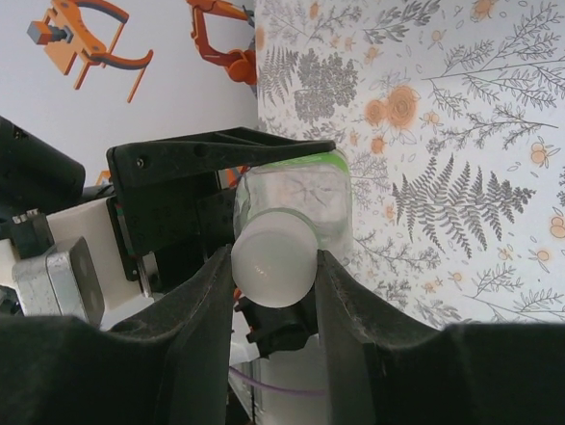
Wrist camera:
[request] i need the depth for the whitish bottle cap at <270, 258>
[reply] 0.135 meters
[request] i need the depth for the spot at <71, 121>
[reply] 0.633 meters
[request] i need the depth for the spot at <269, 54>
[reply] 0.650 meters
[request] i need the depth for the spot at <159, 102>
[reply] 0.695 meters
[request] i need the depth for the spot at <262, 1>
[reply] 0.641 meters
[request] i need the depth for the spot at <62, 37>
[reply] 0.599 meters
